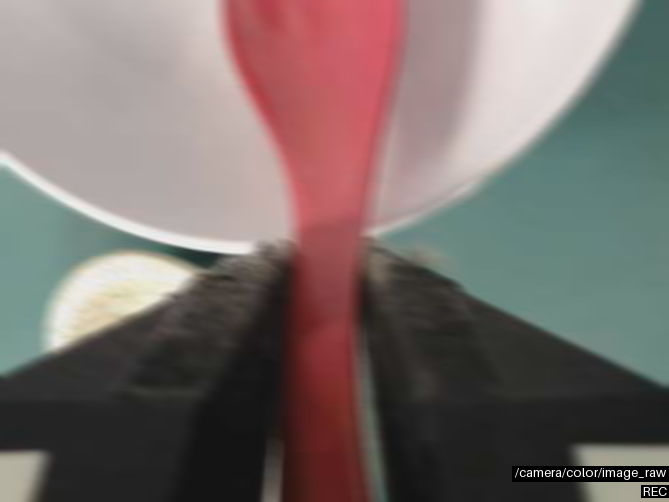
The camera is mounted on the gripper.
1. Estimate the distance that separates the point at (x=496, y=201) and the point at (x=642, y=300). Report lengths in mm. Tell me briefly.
approx 44 mm
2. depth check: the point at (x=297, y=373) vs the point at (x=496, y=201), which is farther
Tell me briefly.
The point at (x=496, y=201) is more distant.
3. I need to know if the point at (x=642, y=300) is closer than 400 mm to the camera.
Yes.
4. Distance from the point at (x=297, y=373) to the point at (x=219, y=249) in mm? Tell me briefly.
Approximately 37 mm.
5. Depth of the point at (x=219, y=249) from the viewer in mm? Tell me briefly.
It's roughly 180 mm from the lens.
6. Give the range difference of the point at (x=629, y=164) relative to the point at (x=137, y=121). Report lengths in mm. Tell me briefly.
The point at (x=629, y=164) is 38 mm farther back.
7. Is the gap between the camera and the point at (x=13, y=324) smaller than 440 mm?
Yes.
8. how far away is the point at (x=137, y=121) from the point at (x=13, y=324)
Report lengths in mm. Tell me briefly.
That's roughly 134 mm.
